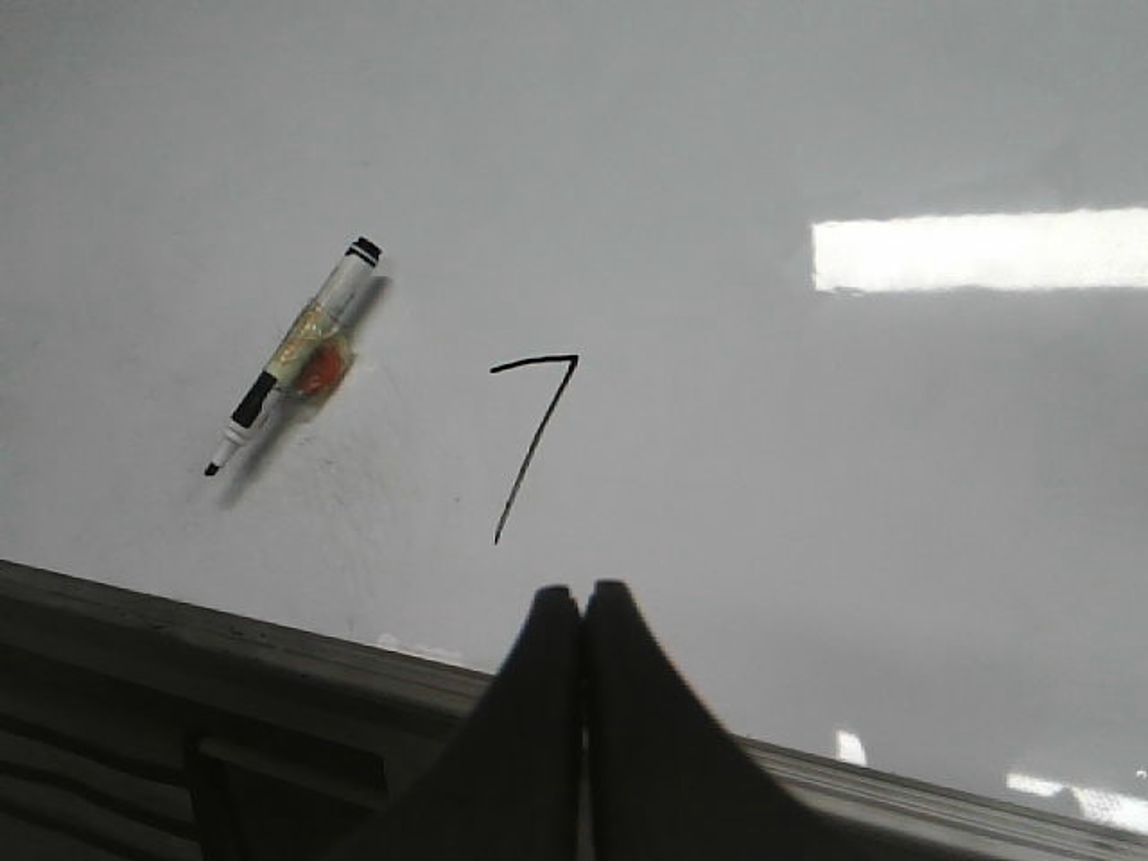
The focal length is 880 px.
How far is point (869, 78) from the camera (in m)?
0.383
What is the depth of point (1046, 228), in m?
0.334
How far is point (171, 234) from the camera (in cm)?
53.1
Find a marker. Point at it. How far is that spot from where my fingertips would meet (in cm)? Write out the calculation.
Where the fingertips would meet: at (586, 650), depth ≈ 11.7 cm
Marker: at (320, 318), depth ≈ 42.8 cm
Ahead = object depth - fingertip depth = 42.8 - 11.7 = 31.1 cm
Right of the fingertips ≈ -12.7 cm
Down from the fingertips ≈ -7.7 cm
Total distance = √(ahead² + right² + down²) = √(31.1² + (-12.7)² + (-7.7)²) = 34.5 cm
